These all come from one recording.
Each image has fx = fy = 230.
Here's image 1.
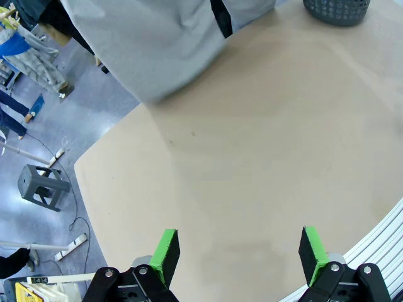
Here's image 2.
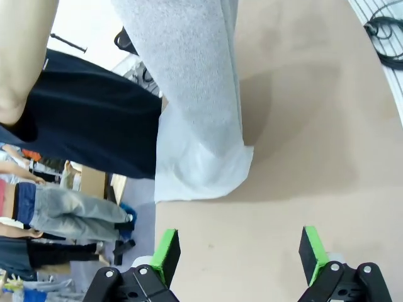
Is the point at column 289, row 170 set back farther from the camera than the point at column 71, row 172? No
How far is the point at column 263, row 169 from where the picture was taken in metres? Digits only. 0.43
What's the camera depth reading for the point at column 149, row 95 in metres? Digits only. 0.71
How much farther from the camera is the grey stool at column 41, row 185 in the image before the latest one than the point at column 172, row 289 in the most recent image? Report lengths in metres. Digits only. 1.10
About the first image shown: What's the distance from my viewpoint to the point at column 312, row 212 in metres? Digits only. 0.39
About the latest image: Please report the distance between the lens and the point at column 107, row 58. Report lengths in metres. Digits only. 1.14
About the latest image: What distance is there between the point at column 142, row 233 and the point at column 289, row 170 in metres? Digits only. 1.87
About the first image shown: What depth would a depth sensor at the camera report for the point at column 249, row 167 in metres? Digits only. 0.46
